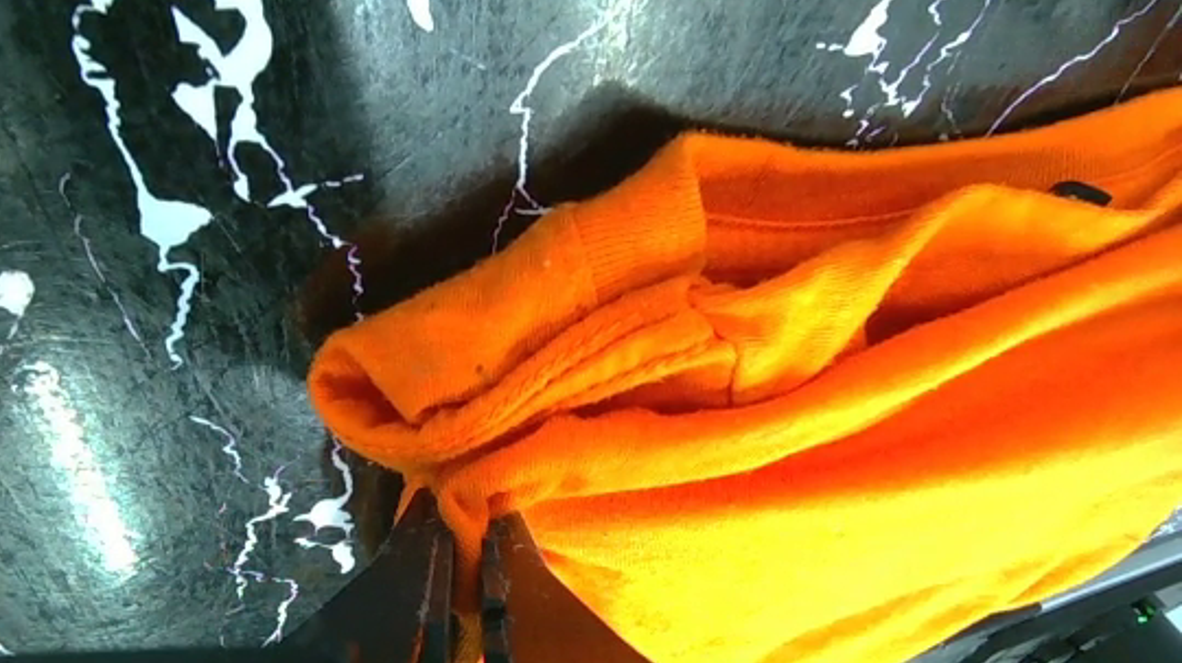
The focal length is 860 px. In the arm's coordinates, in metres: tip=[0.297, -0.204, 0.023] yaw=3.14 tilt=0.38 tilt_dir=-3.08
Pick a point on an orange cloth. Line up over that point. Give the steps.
Orange cloth: at (815, 412)
Spot straight below the gripper: (449, 455)
Error right in the picture ≈ 0.049 m
Error up in the picture ≈ 0.026 m
Picture right, in the arm's axes = (cos(yaw), sin(yaw)) = (cos(3.14), sin(3.14)) = (-1.000, 0.002)
Picture up, in the arm's axes = (-sin(yaw), cos(yaw)) = (-0.002, -1.000)
Move = error right × picture right + error up × picture up = 0.049 × (-1.000, 0.002) + 0.026 × (-0.002, -1.000) = (-0.049, -0.026) m
Target = tip + move = (0.297, -0.204) + (-0.049, -0.026) = (0.248, -0.230) m
Length of the move = √((-0.049)² + (-0.026)²) = 0.055 m
Already lined up (within 0.02 m)? 0.055 ≥ 0.02, so no
